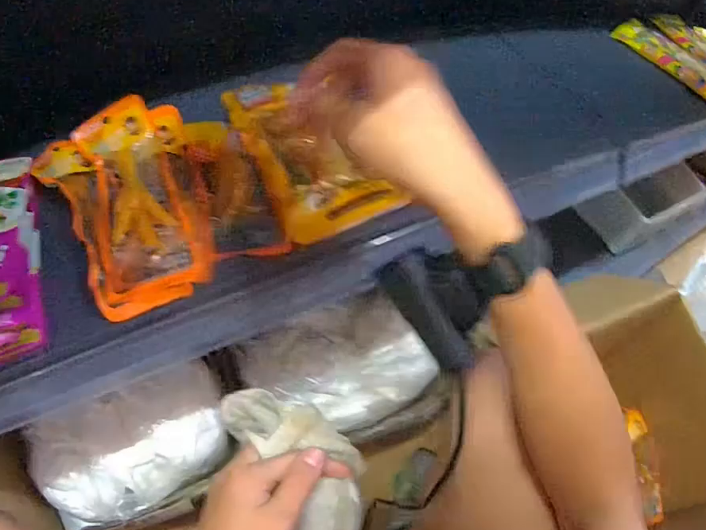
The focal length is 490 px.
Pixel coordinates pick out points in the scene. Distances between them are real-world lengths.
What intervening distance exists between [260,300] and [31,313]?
177mm

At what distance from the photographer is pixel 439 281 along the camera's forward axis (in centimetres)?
25.4

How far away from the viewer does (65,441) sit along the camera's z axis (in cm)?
46.2

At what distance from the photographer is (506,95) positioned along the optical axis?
1.857 ft

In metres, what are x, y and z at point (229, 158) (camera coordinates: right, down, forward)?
(-0.105, -0.093, 0.404)

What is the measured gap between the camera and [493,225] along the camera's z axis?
9.58 inches

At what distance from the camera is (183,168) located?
40.3cm

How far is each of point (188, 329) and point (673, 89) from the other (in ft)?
2.54

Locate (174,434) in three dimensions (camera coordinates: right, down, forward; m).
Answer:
(-0.185, 0.175, 0.463)

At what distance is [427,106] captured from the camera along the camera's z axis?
9.71 inches

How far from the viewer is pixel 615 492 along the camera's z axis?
0.25 m

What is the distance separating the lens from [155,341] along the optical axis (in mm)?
368

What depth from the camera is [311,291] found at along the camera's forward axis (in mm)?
394

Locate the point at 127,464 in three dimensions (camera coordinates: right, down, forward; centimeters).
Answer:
(-24.1, 21.2, 45.4)

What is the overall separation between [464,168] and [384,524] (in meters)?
0.58
